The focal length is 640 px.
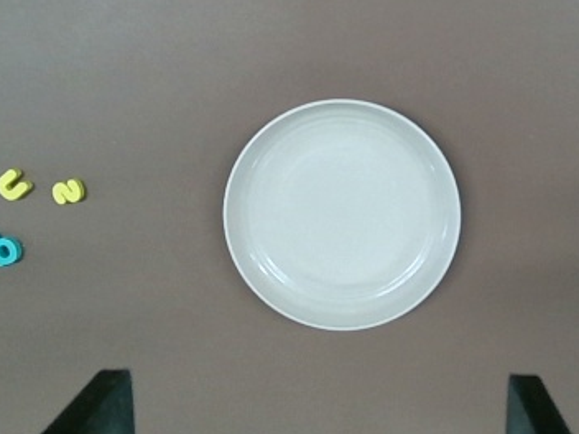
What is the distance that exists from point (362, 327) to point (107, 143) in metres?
0.273

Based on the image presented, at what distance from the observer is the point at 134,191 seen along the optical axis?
0.581 m

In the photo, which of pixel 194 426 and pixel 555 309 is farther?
pixel 194 426

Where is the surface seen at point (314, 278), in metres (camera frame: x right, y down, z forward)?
(0.024, 0.053, 0.567)

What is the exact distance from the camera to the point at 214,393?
614 mm

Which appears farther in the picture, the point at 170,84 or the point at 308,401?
the point at 308,401

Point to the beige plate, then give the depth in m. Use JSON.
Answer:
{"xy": [344, 214], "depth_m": 0.551}

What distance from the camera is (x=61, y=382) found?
0.634 metres

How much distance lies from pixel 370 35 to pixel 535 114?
154 mm

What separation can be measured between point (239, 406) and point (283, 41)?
334 millimetres

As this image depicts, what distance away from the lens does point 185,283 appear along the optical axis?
1.947ft

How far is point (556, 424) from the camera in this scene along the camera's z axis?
122 millimetres

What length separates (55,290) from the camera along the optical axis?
2.013 feet

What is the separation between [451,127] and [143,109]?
0.265 meters

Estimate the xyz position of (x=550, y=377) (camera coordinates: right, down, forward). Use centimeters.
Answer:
(23.4, 14.5, 56.2)

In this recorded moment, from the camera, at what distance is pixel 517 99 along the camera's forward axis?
1.676 feet

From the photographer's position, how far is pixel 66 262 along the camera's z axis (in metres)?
0.606

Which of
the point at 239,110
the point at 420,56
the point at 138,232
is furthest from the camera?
the point at 138,232
